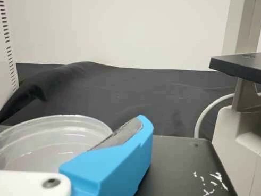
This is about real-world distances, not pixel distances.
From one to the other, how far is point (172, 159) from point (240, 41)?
0.198 m

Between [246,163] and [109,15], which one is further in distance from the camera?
[109,15]

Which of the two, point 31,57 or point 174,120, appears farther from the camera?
point 31,57

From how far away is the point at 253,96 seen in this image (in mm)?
271

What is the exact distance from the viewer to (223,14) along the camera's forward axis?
3.277 ft

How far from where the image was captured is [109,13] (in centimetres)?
104.1

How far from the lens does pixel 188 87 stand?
737 millimetres

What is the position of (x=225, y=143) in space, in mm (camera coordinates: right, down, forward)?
(121, 57, 294)

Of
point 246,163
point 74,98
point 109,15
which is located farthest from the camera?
point 109,15

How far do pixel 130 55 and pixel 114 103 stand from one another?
21.11 inches

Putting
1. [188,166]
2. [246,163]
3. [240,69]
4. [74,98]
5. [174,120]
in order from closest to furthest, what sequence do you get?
[188,166]
[240,69]
[246,163]
[174,120]
[74,98]

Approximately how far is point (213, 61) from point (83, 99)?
43.5 cm

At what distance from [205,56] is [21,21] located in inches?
34.19

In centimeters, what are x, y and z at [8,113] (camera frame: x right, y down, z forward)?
(-25.7, 3.2, 49.9)

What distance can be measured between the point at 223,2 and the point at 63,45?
0.743 m

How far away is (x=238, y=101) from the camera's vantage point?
10.58 inches

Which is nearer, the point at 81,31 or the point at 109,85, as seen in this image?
the point at 109,85

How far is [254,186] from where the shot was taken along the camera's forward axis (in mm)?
261

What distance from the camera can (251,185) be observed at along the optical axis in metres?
0.265

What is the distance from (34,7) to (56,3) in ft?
0.350

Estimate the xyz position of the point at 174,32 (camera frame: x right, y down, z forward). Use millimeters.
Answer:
(200, -295, 1044)

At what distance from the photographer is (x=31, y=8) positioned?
1.068 m

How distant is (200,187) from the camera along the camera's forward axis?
164 millimetres
